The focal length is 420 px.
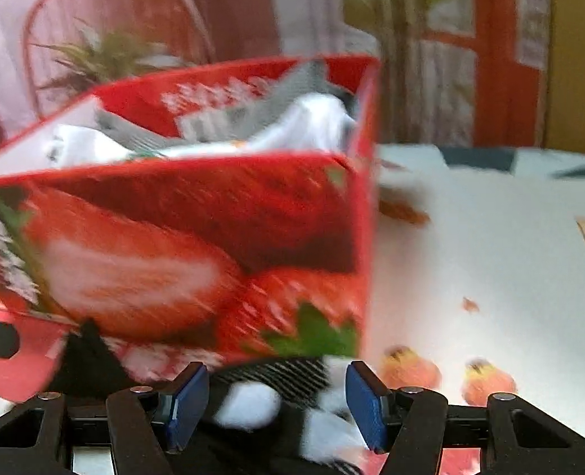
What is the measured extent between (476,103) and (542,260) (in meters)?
0.35

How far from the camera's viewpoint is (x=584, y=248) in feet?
0.96

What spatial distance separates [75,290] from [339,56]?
0.28 meters

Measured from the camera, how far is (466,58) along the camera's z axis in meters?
0.52

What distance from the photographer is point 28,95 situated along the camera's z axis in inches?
27.99

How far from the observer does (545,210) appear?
1.130 ft

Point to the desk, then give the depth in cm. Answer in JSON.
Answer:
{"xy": [549, 283], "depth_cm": 26.6}

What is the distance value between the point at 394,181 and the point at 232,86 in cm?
18.3

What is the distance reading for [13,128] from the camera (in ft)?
2.51

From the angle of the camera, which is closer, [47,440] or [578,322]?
[47,440]

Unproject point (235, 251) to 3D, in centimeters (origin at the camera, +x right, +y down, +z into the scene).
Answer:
(-2.7, 0.7, 20.1)

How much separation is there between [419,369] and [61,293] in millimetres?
240

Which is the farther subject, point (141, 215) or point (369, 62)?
point (369, 62)

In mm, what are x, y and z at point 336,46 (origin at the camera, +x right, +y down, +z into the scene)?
(66, -279, 569)

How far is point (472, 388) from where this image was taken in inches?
8.21

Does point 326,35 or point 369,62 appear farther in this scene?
point 326,35

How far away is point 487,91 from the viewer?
53.8 cm

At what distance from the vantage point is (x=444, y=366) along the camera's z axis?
224 mm
